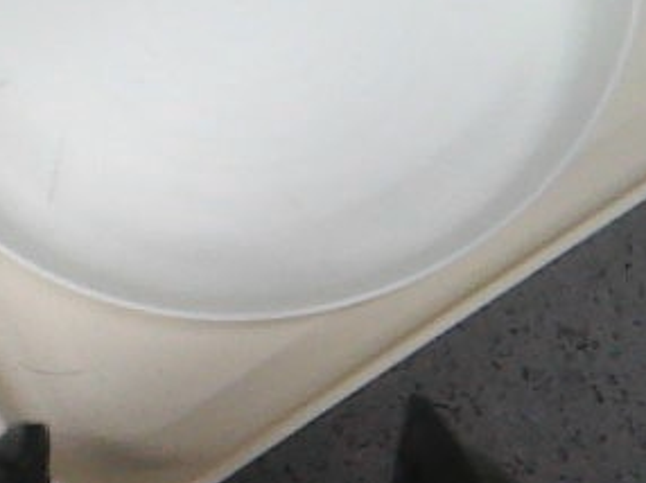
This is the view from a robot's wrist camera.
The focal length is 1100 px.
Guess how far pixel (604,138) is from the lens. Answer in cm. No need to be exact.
27 cm from the camera.
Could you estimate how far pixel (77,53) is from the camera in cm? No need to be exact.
I'd say 27 cm.
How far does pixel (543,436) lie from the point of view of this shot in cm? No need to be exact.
About 25 cm.
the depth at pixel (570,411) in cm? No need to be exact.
25 cm.
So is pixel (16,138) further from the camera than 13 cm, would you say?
yes
